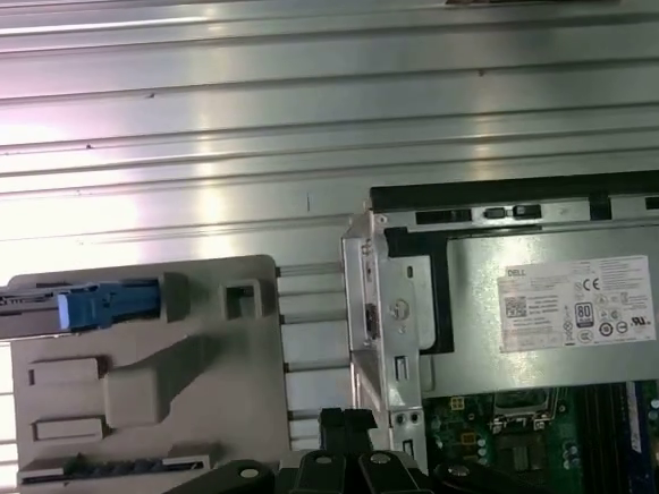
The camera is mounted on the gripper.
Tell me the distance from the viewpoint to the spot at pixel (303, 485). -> Its depth is about 95 mm.
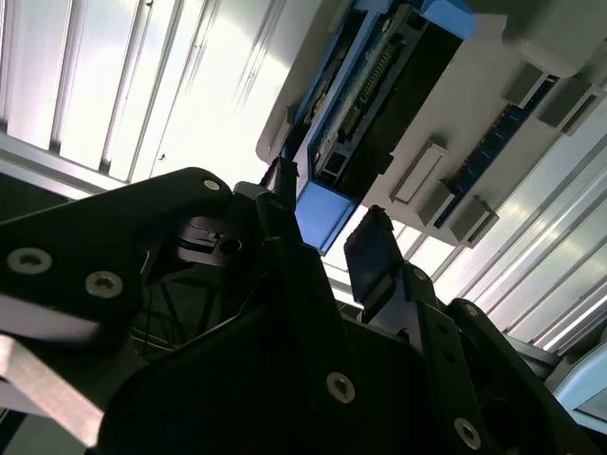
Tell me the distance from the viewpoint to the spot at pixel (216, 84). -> Its depth is about 279 mm.
